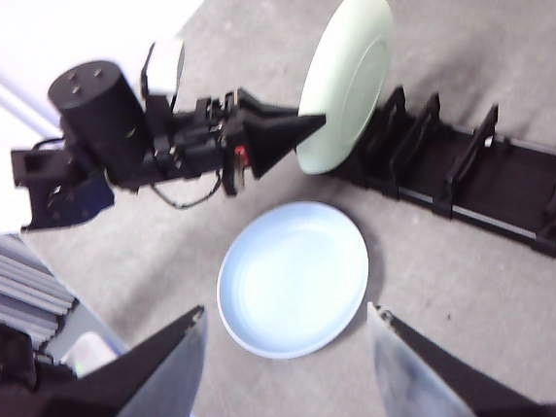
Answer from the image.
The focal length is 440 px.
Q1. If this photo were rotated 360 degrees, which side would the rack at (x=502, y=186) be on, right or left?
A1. right

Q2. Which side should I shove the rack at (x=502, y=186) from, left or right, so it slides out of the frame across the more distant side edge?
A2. right

